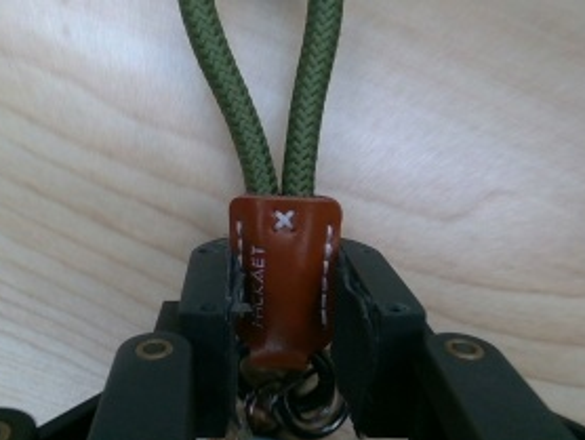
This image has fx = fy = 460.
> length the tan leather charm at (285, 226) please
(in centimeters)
3 cm.
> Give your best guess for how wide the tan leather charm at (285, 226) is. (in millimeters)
17 mm.
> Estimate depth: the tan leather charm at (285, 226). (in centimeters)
8 cm.
